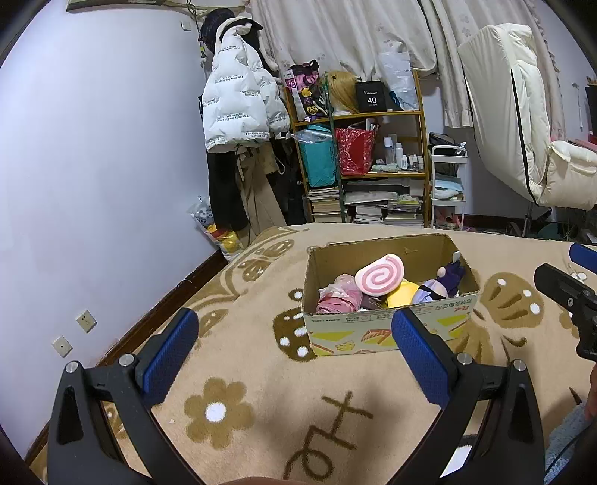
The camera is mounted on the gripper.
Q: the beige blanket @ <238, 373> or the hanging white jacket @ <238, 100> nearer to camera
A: The beige blanket.
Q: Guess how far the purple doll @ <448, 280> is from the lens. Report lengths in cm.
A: 26.4 centimeters.
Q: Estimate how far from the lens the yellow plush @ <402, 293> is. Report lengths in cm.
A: 33.3 centimeters.
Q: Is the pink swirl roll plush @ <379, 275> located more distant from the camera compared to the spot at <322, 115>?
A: No.
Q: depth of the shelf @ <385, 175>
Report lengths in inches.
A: 42.8 inches.
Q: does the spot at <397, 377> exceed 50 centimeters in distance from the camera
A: No.
